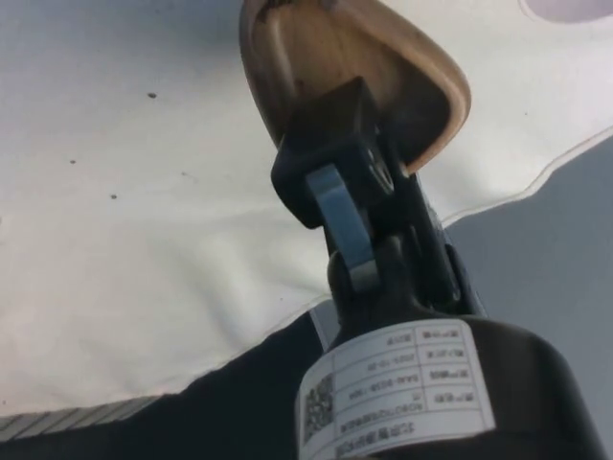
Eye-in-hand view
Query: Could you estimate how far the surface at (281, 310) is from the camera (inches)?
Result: ~26.3 in
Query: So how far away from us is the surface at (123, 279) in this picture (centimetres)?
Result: ~44.8 cm
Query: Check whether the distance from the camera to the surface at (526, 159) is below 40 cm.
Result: No
